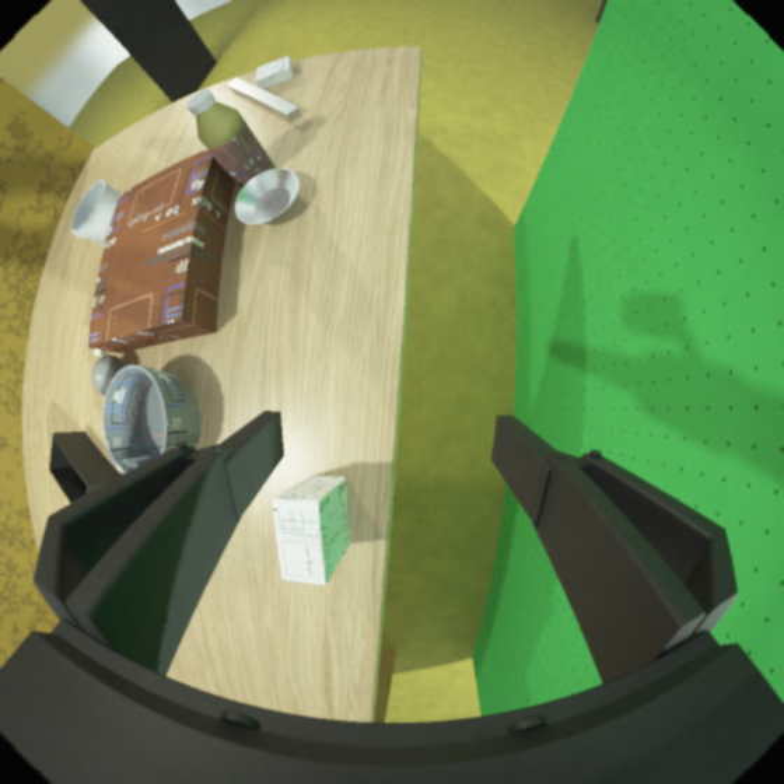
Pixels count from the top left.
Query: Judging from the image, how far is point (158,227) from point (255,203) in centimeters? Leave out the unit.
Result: 12.5
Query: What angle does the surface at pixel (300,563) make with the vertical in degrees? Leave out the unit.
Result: 90
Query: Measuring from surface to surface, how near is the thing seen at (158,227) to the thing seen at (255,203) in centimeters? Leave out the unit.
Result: 2.5
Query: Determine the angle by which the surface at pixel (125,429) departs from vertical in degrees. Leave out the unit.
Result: 6
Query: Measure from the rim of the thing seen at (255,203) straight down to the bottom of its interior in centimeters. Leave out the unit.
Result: 1.9
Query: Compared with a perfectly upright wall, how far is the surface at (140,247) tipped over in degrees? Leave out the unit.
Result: 90
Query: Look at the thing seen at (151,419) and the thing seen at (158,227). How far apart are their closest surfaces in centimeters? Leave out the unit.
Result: 3.6
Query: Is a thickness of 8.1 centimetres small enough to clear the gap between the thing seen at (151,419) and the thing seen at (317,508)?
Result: yes
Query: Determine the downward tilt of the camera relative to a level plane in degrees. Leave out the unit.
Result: 84
